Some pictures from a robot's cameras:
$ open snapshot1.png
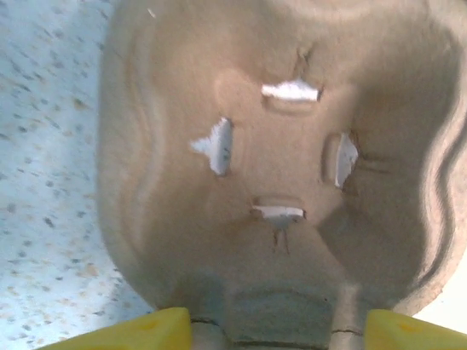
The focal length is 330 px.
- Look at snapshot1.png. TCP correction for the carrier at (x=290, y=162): Right: 0.4 cm, then up: 2.9 cm.
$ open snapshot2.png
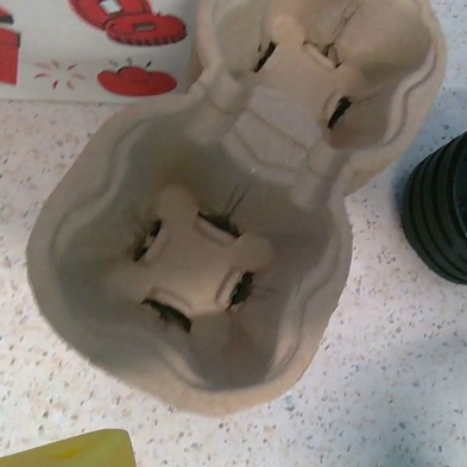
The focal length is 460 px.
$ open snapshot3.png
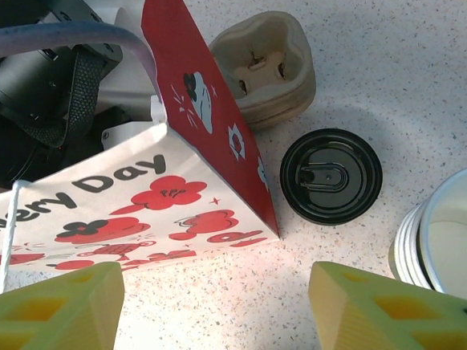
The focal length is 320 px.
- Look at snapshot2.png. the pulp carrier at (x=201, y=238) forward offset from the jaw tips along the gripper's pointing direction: 12.4 cm.
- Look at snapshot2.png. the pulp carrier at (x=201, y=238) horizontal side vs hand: Left.
